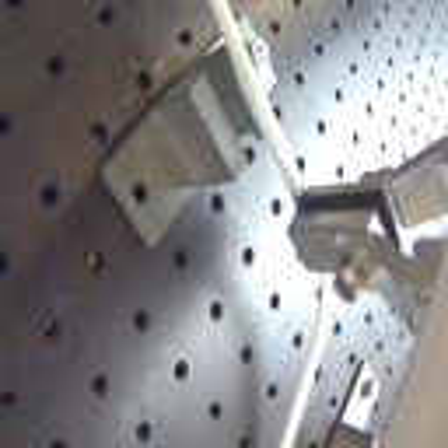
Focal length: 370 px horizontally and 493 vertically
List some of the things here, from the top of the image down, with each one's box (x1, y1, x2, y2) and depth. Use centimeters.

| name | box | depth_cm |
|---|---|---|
| gray metal bracket | [102, 46, 276, 248] | 13.1 |
| gray metal bracket | [326, 360, 382, 448] | 20.7 |

